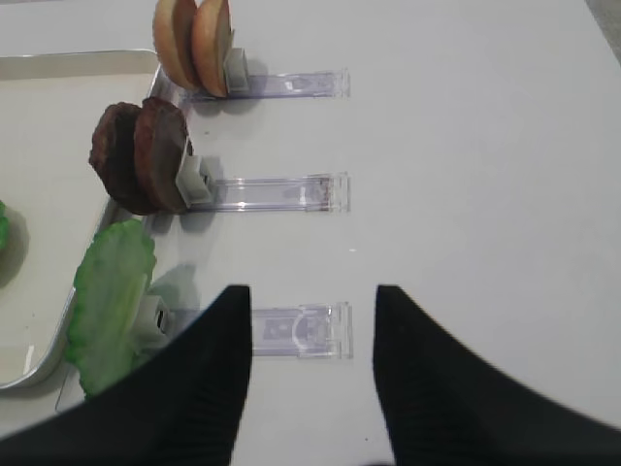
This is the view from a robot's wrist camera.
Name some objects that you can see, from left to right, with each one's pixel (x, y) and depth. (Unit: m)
1. green lettuce leaf: [4, 222], 0.395 m
2. white tray: [51, 107], 0.510 m
3. green lettuce leaf: [112, 279], 0.278 m
4. brown burger patty: [113, 152], 0.345 m
5. brown burger patty: [161, 132], 0.355 m
6. clear plastic rail: [320, 330], 0.335 m
7. clear plastic rail: [322, 192], 0.409 m
8. clear plastic rail: [325, 83], 0.497 m

